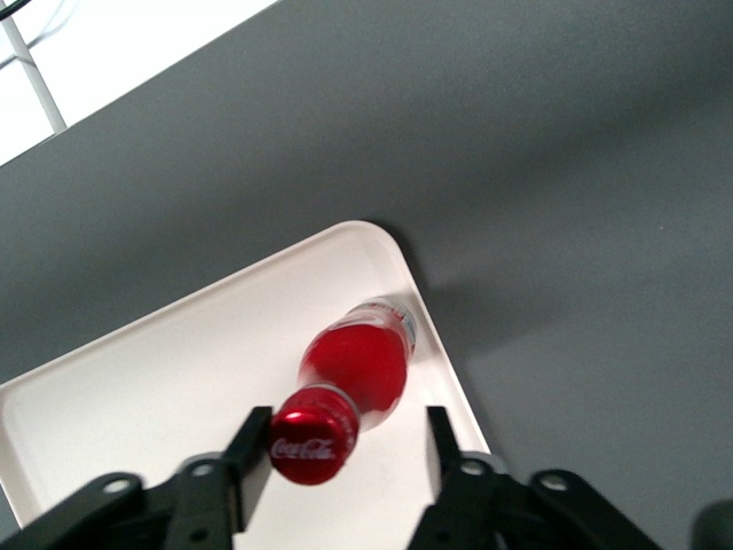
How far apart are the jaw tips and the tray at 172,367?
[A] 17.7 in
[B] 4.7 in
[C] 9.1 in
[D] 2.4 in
[C] 9.1 in
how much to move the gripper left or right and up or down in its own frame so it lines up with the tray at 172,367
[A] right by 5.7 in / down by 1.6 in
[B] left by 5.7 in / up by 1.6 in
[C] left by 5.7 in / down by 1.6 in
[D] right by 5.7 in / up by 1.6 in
[C] left by 5.7 in / down by 1.6 in
